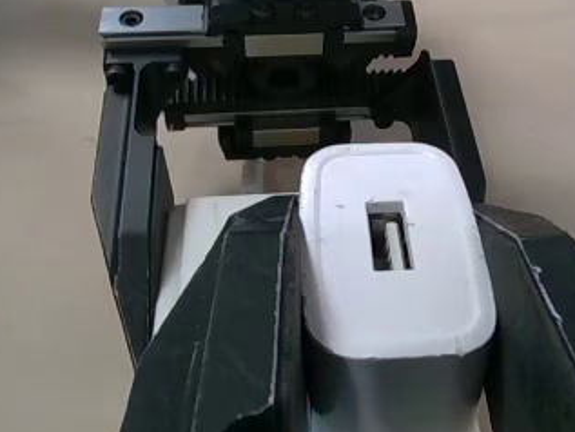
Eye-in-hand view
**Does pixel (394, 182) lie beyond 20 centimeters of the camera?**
Nope.

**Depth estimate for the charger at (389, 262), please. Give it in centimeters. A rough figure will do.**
Close to 9 centimeters.

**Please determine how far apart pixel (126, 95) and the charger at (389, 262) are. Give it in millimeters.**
Around 88 millimeters, point to point.

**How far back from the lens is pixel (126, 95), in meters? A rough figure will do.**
Estimated at 0.16 meters.

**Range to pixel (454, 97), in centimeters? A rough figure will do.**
Somewhere near 16 centimeters.

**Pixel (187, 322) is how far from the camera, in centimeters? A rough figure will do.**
About 7 centimeters from the camera.

